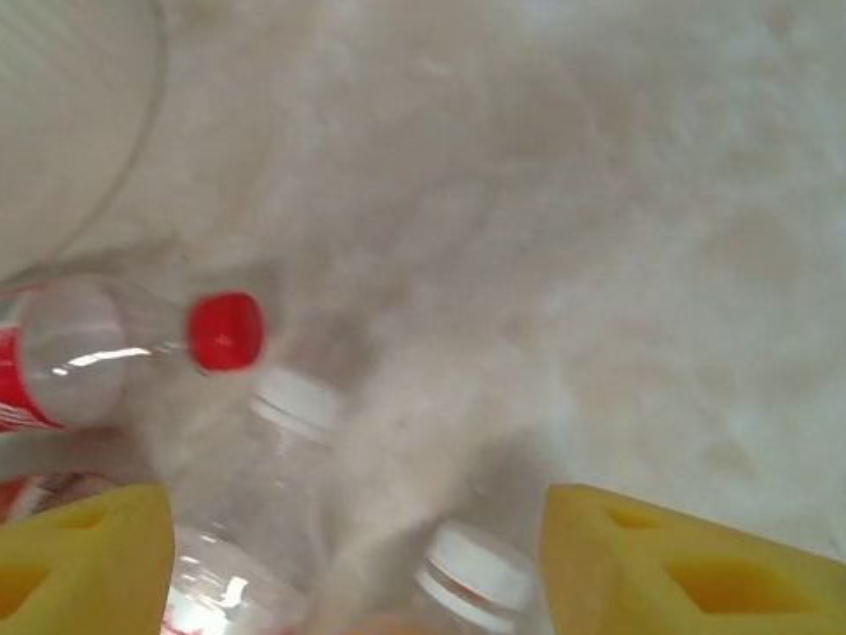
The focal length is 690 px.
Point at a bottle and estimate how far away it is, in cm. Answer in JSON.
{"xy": [44, 354], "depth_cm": 26.1}
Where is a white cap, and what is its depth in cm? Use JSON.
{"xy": [476, 560], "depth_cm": 19.1}
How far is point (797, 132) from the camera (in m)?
0.238
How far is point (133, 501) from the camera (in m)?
0.083
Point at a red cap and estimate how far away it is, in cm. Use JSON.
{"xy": [226, 320], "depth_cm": 25.0}
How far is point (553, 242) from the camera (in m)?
0.259
